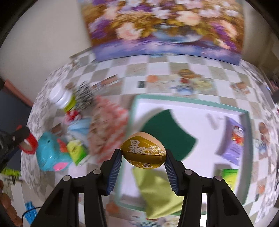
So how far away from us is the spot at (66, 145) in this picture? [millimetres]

Around 226 millimetres.

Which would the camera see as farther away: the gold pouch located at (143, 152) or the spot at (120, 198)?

The spot at (120, 198) is the farther one.

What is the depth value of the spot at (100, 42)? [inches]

Close to 11.3 inches.

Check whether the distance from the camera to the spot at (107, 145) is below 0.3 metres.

yes

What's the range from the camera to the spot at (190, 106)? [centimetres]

Depth: 22.6 centimetres.

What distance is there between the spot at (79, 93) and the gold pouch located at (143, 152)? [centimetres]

approx 23.8 centimetres

